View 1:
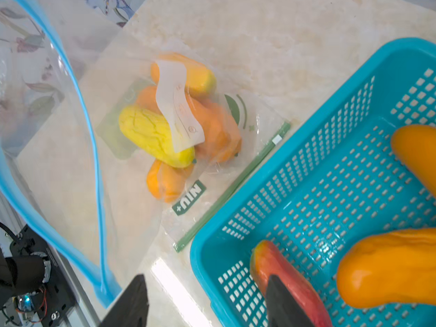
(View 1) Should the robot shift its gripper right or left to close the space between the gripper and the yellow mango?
Left
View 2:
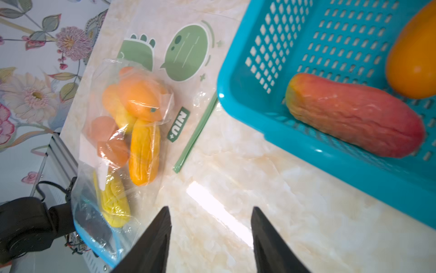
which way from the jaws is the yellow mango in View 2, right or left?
Left
